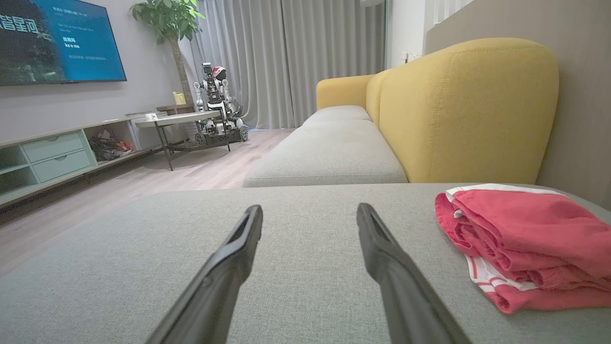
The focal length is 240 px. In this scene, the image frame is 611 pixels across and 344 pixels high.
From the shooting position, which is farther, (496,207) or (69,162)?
(69,162)

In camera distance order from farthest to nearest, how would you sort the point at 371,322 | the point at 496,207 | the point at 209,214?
the point at 209,214 → the point at 496,207 → the point at 371,322

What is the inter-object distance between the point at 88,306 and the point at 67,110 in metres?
2.624

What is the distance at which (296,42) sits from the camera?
3.529 meters

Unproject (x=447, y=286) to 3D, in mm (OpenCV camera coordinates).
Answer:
(157, 128, 262)

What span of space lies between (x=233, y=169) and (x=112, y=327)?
5.985ft

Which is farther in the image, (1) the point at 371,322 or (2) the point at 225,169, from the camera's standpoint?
(2) the point at 225,169

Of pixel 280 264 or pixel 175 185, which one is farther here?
pixel 175 185

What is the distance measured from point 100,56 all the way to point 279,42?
2247 mm

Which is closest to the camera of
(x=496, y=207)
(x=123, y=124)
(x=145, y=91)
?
(x=496, y=207)

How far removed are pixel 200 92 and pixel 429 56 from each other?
2803mm

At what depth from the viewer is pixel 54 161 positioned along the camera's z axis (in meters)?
1.700

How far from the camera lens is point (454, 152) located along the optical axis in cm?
61.4

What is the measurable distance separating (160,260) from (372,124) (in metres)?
1.303

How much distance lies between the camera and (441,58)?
0.607m

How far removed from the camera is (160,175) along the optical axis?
208.0 centimetres

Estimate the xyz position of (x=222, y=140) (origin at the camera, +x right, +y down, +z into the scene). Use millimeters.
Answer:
(-1029, -381, 2943)

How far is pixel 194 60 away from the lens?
151.35 inches

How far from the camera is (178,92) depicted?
10.833ft

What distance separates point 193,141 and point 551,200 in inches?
138.59

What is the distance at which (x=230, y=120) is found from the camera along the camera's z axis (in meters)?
3.146

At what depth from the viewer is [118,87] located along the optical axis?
2525 millimetres

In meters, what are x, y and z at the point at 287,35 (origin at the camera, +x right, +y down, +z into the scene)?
(-0.272, -2.018, 3.511)
